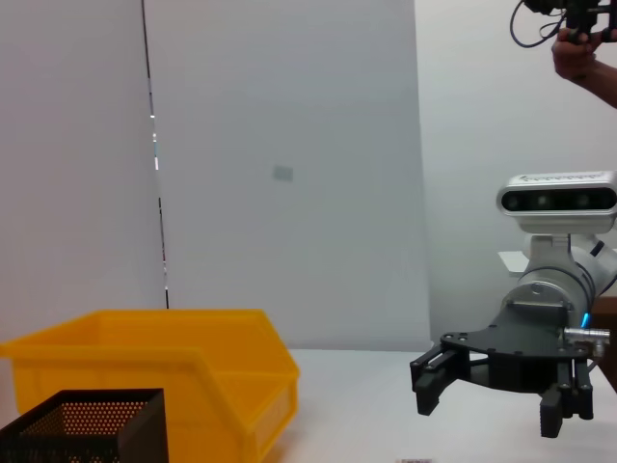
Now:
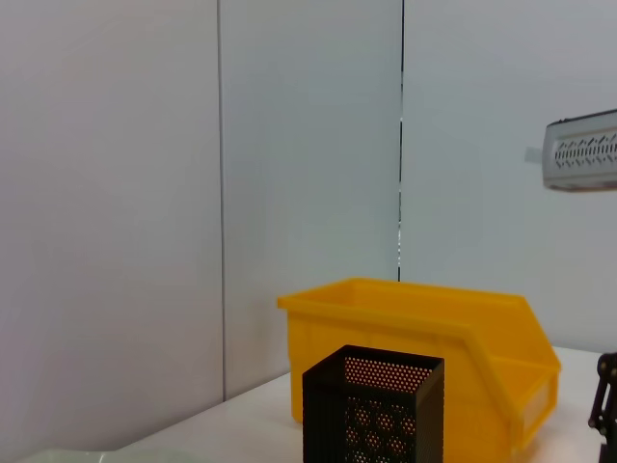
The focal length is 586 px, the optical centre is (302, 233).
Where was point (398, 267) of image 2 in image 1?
[166, 290]
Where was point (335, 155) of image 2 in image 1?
[79, 181]
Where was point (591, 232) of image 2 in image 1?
[335, 241]
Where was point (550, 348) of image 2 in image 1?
[289, 356]
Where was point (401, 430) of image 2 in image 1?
out of view
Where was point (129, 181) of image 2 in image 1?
out of view
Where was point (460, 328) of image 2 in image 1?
[188, 353]
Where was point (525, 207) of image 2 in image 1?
[279, 222]
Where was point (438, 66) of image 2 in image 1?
[186, 88]
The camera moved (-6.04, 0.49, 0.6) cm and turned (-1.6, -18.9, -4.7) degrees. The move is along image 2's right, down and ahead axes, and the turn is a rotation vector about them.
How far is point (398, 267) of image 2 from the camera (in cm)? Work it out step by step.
Same point in image 1: (166, 290)
Lens distortion: small
With the camera's turn undone = (166, 290) rotated by (1.6, 18.9, 4.7) degrees = (358, 269)
Disparity in x = 358 - 398 = -40 px
Pixels from centre = 358 - 302 = 56 px
Depth = (focal length * move right - pixels from centre * move ahead) / disparity = (586 * (-6.04) - 56 * 0.6) / (-40) = (-3539.44 - 33.6) / (-40) = -3573.04 / (-40) = 89.3 cm
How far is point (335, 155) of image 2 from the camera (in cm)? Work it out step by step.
Same point in image 1: (79, 181)
Lens distortion: small
With the camera's turn undone = (79, 181) rotated by (1.6, 18.9, 4.7) degrees = (287, 159)
Disparity in x = 287 - 335 = -48 px
Pixels from centre = 287 - 302 = -15 px
Depth = (focal length * move right - pixels from centre * move ahead) / disparity = (586 * (-6.04) - (-15) * 0.6) / (-48) = (-3539.44 - (-9)) / (-48) = -3530.44 / (-48) = 73.6 cm
